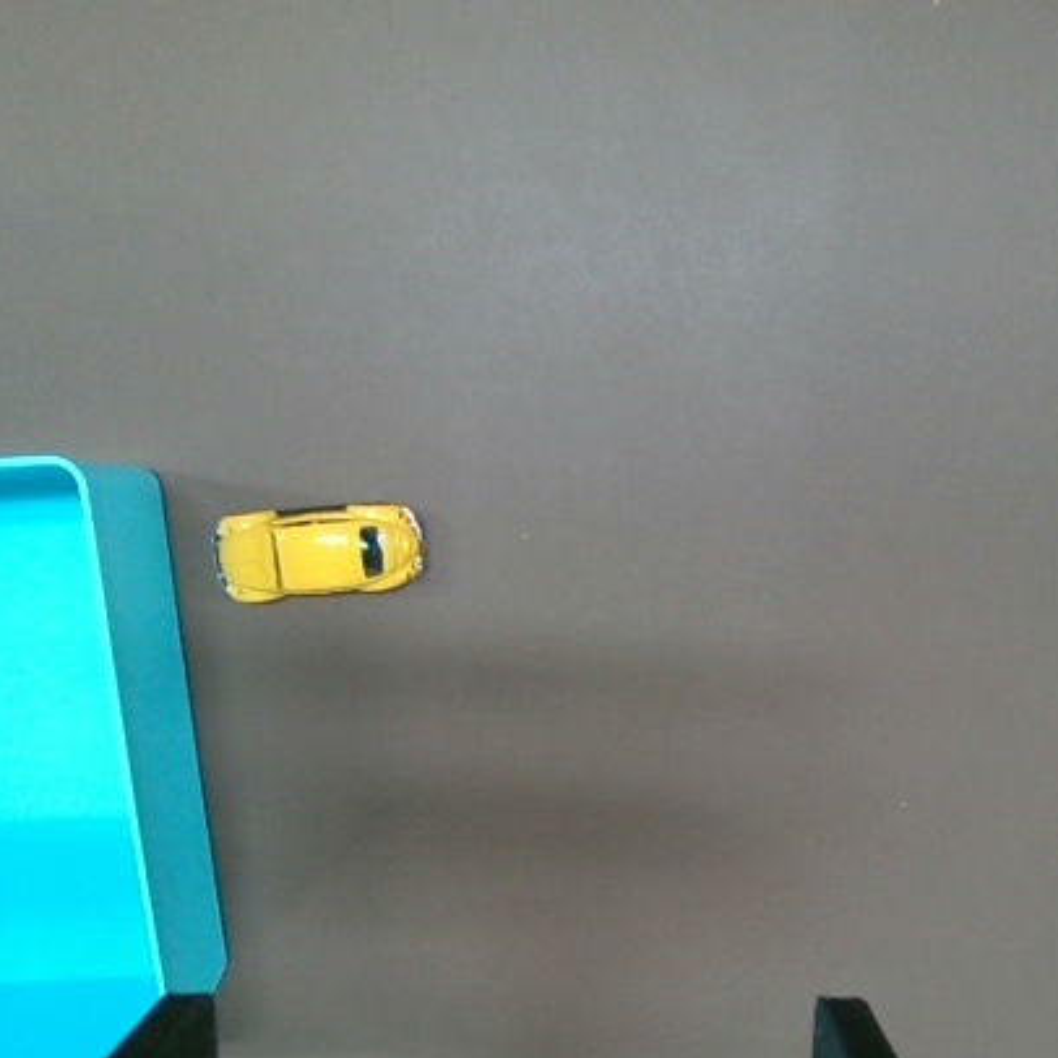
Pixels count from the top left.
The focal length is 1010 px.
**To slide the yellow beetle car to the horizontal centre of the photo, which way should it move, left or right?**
Right.

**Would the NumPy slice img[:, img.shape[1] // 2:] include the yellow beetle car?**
No.

